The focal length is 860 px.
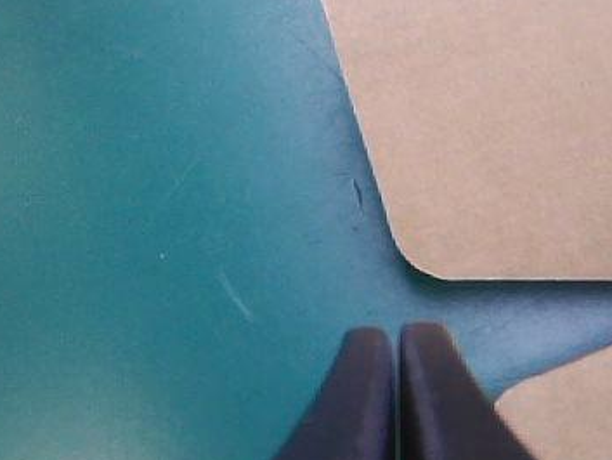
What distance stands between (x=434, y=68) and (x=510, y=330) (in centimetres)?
8.4

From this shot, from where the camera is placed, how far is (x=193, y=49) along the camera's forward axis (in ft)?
0.949

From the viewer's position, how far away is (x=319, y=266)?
10.77 inches

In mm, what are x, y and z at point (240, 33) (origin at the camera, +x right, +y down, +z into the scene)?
(-22, -66, 288)

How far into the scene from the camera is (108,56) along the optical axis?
0.292 metres

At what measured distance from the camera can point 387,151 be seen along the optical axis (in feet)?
0.853

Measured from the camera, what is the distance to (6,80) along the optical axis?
29.5 centimetres

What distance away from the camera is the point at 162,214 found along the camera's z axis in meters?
0.282

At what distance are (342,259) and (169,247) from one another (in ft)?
0.182

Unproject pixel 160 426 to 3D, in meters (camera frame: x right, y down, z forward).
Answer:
(-0.044, 0.059, 0.272)

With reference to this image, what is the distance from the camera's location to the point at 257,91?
0.934 feet

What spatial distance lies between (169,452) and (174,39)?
0.132 metres

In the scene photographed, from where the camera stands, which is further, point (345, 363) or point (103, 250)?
point (103, 250)

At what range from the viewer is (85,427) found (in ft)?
0.902

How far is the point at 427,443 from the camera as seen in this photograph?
3.42 inches

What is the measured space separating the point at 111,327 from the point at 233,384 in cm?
4.2

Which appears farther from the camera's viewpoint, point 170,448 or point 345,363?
point 170,448

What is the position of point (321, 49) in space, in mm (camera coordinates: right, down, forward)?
(5, -61, 284)
